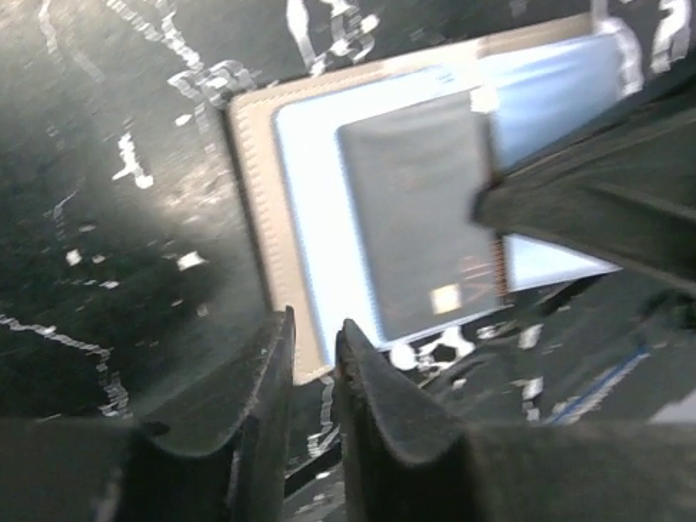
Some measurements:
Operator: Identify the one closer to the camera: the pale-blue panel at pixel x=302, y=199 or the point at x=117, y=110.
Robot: point at x=117, y=110
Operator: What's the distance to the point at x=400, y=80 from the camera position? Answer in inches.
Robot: 7.4
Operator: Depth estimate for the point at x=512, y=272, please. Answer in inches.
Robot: 8.8
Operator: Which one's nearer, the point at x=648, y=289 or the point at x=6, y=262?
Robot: point at x=6, y=262
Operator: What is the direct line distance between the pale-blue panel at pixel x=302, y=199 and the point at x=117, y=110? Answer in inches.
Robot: 2.4
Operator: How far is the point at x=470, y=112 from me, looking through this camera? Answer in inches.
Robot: 7.8
